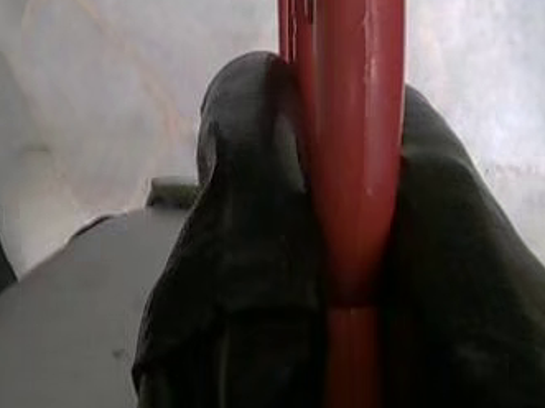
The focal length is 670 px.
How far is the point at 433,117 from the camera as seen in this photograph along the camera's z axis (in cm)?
7.7

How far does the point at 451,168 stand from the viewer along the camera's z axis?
2.69 inches

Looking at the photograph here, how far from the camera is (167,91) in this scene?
62.1 centimetres

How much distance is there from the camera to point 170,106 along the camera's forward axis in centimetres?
62.4

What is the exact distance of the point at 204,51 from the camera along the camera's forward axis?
0.616 metres

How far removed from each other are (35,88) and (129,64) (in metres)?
0.094

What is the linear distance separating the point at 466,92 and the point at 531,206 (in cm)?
13.2

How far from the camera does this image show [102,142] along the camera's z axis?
2.056 ft

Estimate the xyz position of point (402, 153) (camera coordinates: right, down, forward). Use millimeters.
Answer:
(13, -5, 70)

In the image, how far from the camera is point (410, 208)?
2.52 inches

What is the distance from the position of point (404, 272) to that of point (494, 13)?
629 millimetres

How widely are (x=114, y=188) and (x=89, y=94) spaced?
9.3cm

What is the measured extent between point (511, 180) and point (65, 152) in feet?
1.426

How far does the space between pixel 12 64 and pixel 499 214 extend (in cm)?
62.4

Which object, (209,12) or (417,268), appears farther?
(209,12)

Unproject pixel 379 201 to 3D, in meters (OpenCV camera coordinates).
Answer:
(0.010, 0.000, 0.063)

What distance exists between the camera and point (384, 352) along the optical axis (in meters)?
0.065

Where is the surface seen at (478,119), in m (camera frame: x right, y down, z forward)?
(0.197, -0.082, 0.647)

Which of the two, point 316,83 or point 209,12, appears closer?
point 316,83

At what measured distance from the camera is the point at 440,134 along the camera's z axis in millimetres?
74
